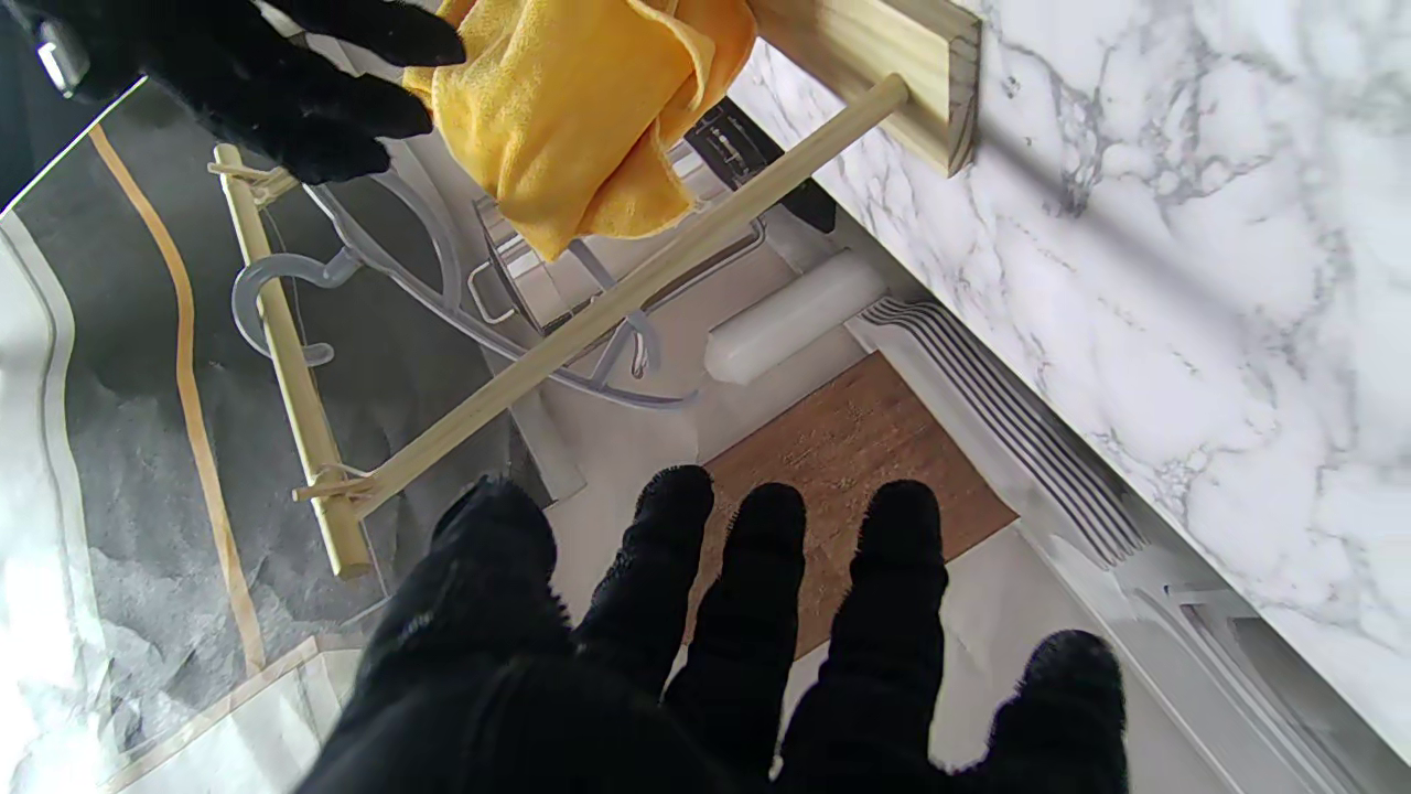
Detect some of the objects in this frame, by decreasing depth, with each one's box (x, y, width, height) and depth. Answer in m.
- black plastic object: [685, 98, 153, 136]; 0.608 m
- white cylindrical roll: [704, 250, 182, 135]; 0.505 m
- brown wooden board: [688, 354, 329, 302]; 0.460 m
- yellow cloth: [403, 0, 352, 260]; 0.307 m
- brown wooden board: [751, 0, 230, 175]; 0.302 m
- wooden drying rack: [212, 0, 768, 579]; 0.268 m

